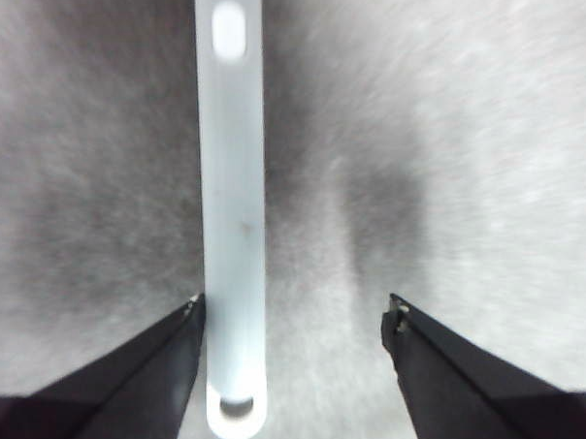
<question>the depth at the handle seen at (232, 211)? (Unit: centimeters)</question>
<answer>12.9 centimeters</answer>
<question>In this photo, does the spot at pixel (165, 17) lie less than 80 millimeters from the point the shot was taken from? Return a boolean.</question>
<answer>false</answer>
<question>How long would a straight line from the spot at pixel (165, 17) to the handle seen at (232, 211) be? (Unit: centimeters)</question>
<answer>6.8 centimeters</answer>
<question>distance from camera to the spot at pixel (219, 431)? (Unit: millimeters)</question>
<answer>141 millimeters</answer>
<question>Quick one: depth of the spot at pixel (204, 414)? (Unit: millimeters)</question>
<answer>146 millimeters</answer>
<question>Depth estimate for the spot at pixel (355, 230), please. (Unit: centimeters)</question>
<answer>15.8 centimeters</answer>
